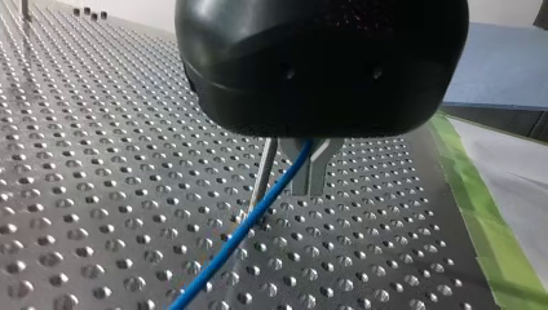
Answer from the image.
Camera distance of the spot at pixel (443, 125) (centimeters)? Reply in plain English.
The spot at pixel (443, 125) is at a depth of 54.9 centimeters.
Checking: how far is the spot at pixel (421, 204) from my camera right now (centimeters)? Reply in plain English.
The range from the camera to the spot at pixel (421, 204) is 31.9 centimeters.
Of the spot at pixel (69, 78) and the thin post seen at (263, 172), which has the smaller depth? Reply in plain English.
Looking at the spot at pixel (69, 78) and the thin post seen at (263, 172), what sits nearer the lens is the thin post seen at (263, 172).
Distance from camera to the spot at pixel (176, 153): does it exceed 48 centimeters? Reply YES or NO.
NO
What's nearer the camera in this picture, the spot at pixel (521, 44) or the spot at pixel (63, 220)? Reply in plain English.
When the spot at pixel (521, 44) and the spot at pixel (63, 220) are compared by distance to the camera, the closer is the spot at pixel (63, 220).
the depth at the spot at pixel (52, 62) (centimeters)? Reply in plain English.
From the viewpoint of this photo, the spot at pixel (52, 62) is 40.9 centimeters away.
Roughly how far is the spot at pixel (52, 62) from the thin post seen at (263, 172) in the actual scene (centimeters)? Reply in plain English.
The direct distance between the spot at pixel (52, 62) and the thin post seen at (263, 172) works out to 30.7 centimeters.
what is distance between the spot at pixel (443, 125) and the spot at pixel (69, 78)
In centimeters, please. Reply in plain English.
The Euclidean distance from the spot at pixel (443, 125) to the spot at pixel (69, 78) measures 46.5 centimeters.
